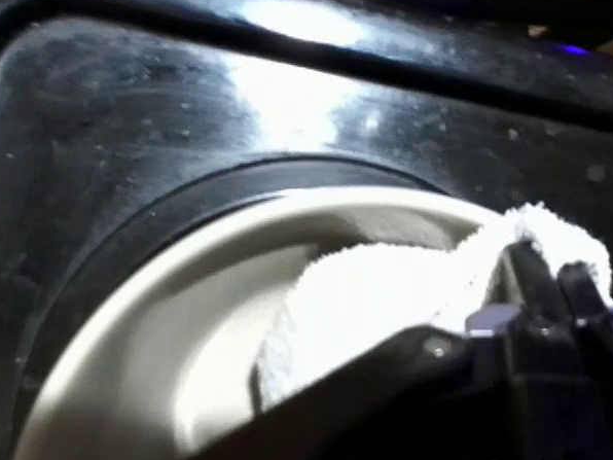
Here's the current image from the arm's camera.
- Pick the nearer of pixel x=332, y=56 and pixel x=514, y=264.
A. pixel x=332, y=56 B. pixel x=514, y=264
- B.
- Estimate the distance that separates pixel x=471, y=58 and pixel x=513, y=304.
A. 10.5 inches B. 1.4 inches C. 5.4 inches D. 2.8 inches
- C.
- Estimate how far from the lens pixel x=395, y=117 is.
A. 10.4 inches B. 20.9 inches
- A.
- Calculate the distance from pixel x=332, y=56 to pixel x=514, y=264.
A. 2.9 inches B. 5.1 inches
- B.
- How far away does pixel x=581, y=201 sit from the point where this was shot?
A. 10.5 inches B. 22.8 inches
- A.
- What distance is pixel x=513, y=304 from the camera at?
A. 5.7 inches B. 1.6 inches C. 3.1 inches D. 0.9 inches
- A.
- What's the spatial distance between pixel x=196, y=385 and pixel x=581, y=201?
A. 1.2 inches B. 3.4 inches C. 5.8 inches D. 2.0 inches
- C.
- How far is pixel x=196, y=385 from where the picture was taken?
A. 15.9 inches B. 9.6 inches C. 5.8 inches
- B.
